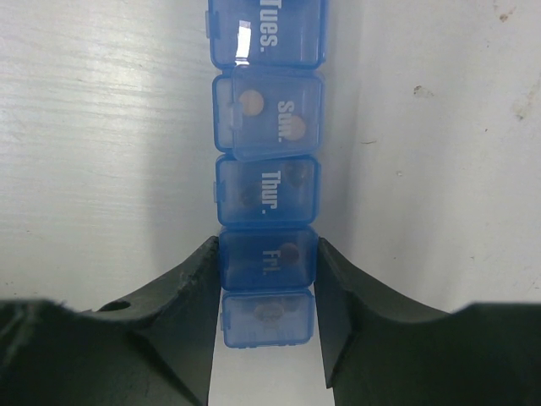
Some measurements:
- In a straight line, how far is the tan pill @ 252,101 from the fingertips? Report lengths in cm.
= 6.4
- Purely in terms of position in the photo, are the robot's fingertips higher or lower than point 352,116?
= lower
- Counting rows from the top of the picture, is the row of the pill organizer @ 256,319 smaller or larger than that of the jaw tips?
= larger
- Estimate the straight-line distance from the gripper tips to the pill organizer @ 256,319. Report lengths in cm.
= 3.3
